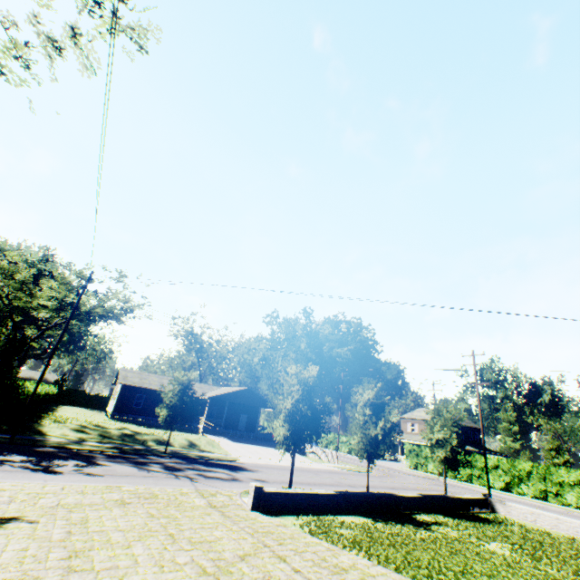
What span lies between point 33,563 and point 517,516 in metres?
26.1

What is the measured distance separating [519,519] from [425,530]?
11.6 meters

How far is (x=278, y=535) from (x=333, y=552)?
1.90 m

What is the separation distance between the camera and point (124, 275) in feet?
83.7

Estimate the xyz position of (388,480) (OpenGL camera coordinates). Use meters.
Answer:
(9.25, -17.95, -27.28)

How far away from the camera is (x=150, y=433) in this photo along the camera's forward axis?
28.5 m

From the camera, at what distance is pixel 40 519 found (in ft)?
26.1

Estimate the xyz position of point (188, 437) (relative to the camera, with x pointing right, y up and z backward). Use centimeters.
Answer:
(-1050, -1516, -2986)

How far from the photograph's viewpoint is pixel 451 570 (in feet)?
25.2

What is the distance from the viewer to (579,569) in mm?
9430

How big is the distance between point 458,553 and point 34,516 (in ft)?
43.5

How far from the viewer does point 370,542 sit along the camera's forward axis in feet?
31.9

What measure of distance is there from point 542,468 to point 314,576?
127ft

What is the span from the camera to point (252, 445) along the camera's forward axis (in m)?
34.5

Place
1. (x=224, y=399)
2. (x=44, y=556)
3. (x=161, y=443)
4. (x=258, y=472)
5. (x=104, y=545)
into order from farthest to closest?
(x=224, y=399), (x=161, y=443), (x=258, y=472), (x=104, y=545), (x=44, y=556)

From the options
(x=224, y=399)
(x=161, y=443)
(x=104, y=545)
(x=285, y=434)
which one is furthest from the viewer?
(x=224, y=399)

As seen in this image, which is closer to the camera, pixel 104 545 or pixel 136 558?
pixel 136 558

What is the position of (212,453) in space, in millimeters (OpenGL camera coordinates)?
(-6939, -14648, -25969)

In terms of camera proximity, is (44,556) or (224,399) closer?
(44,556)

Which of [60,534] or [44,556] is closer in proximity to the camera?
[44,556]

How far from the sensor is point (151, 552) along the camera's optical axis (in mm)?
6449

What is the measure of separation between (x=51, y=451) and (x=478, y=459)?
43.0 meters

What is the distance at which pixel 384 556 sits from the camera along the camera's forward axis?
26.7ft
